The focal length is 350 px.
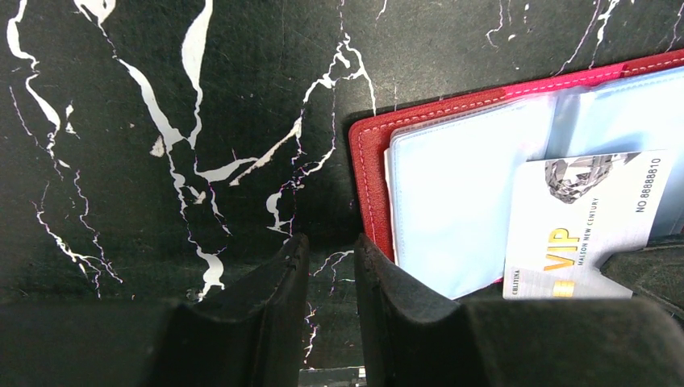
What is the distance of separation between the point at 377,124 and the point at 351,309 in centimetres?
9.9

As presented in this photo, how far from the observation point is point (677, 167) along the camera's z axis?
14.1 cm

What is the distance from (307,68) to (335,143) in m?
0.03

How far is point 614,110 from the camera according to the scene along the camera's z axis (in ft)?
0.41

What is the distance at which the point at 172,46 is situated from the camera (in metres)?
0.10

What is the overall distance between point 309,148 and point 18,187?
10.2cm

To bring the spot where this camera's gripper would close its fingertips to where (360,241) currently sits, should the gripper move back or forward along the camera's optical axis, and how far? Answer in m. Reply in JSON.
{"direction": "back", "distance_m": 0.018}

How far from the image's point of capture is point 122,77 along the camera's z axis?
10.6 centimetres

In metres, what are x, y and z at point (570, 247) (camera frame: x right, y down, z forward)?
(0.105, 0.023, 0.154)

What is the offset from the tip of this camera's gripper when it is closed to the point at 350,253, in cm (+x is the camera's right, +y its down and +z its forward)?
(0.9, 0.8, 0.8)

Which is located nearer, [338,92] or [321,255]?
[338,92]

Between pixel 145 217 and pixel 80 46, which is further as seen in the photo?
pixel 145 217

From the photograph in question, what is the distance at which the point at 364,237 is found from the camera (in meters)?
0.14

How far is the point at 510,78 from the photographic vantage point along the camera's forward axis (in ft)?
0.40

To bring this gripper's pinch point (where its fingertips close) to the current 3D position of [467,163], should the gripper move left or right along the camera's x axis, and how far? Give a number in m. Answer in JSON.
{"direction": "right", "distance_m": 0.053}

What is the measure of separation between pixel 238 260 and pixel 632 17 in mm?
172

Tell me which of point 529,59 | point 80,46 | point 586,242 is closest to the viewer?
point 80,46

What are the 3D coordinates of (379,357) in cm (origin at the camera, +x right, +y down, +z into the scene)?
(0.9, 3.2, 6.8)

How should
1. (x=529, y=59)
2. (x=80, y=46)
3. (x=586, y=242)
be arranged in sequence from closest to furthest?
(x=80, y=46), (x=529, y=59), (x=586, y=242)

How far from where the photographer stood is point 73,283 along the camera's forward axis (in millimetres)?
145

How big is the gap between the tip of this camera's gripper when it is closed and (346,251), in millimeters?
12

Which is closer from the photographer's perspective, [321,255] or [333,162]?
[333,162]

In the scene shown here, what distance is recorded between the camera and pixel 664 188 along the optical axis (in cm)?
14.4

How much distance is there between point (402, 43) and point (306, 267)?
88 mm

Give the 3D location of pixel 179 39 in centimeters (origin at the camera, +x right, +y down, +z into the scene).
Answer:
(-4.6, -4.6, 10.2)

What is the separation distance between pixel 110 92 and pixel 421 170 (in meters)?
0.11

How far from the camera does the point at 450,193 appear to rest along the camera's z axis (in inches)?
5.56
